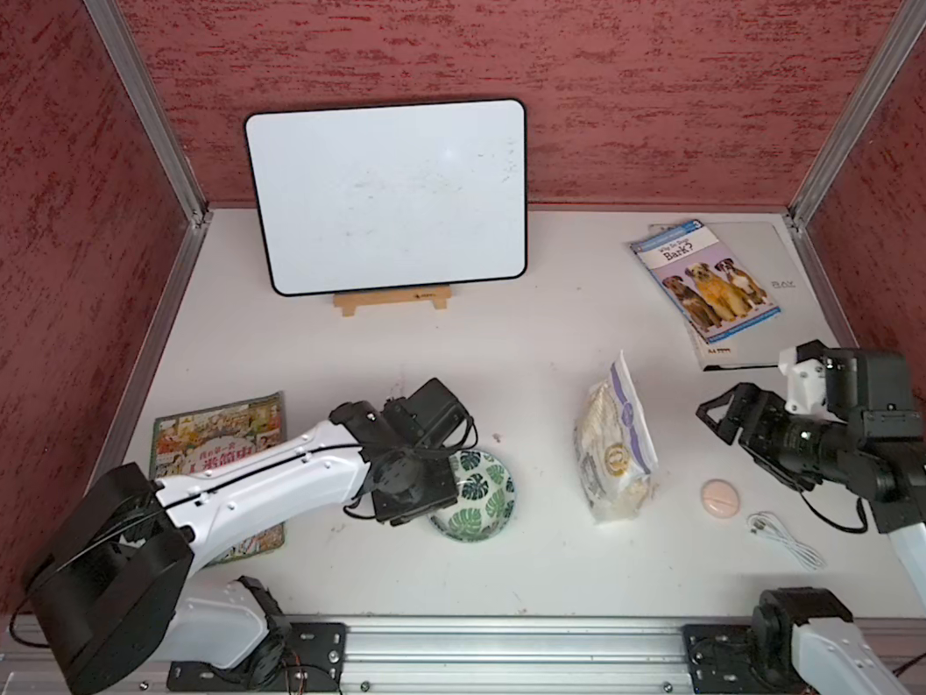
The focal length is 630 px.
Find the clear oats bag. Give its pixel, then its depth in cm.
(618, 458), 76.7 cm
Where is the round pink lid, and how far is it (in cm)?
(720, 497), 87.1 cm
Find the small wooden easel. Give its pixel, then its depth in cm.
(440, 296), 106.9 cm
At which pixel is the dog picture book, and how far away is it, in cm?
(721, 301), 106.4 cm
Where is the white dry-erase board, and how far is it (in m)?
(363, 198), 0.975 m
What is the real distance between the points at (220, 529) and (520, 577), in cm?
48.2
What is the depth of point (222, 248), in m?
1.185
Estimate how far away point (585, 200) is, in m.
1.267
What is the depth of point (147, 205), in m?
1.103
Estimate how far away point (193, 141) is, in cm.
115.8
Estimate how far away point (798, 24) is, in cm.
98.0
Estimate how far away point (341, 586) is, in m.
0.821
